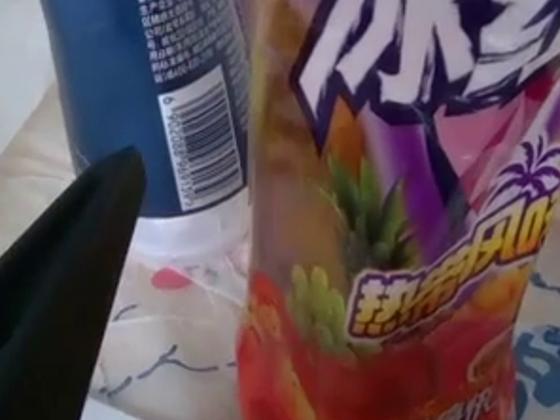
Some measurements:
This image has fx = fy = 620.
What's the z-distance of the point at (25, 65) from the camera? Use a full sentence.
The range from the camera to the point at (25, 65) is 22.0 cm.

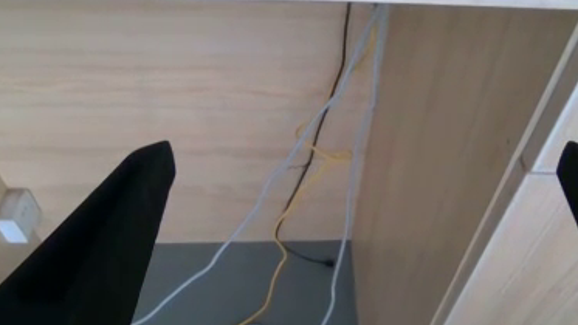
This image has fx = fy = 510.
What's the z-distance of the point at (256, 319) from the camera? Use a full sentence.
The range from the camera to the point at (256, 319) is 109.4 cm.

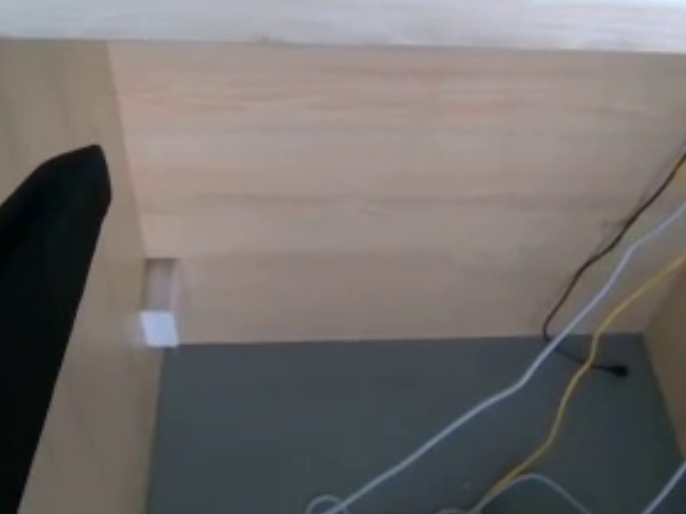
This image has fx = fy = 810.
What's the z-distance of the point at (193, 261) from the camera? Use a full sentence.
The range from the camera to the point at (193, 261) is 101.8 cm.

